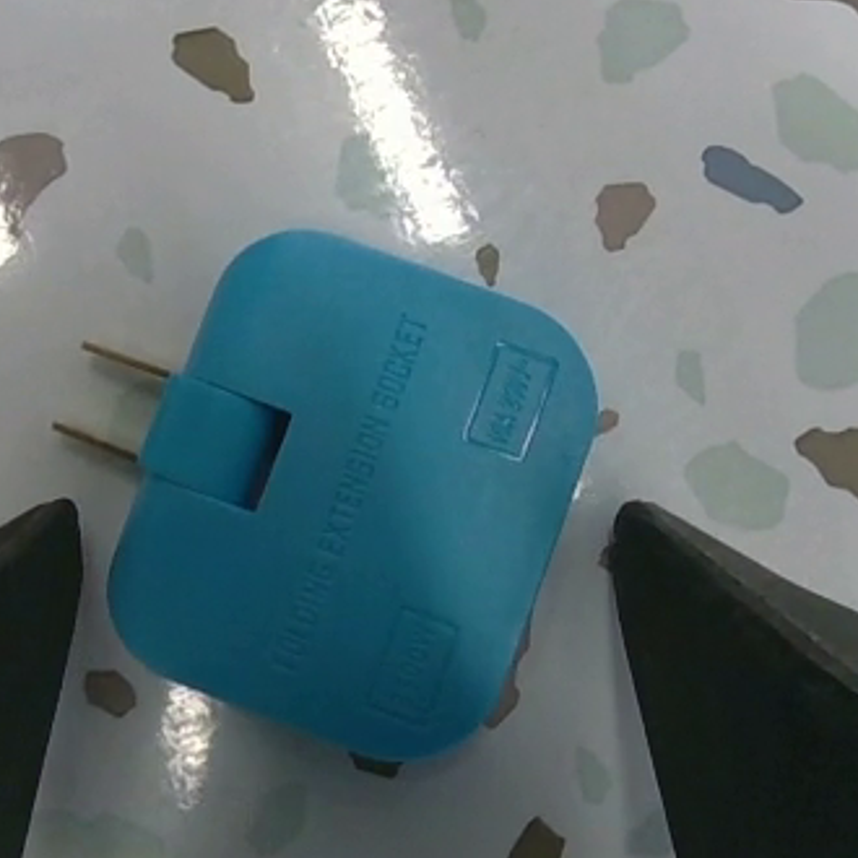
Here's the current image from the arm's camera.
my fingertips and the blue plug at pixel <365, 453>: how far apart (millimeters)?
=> That's about 17mm.
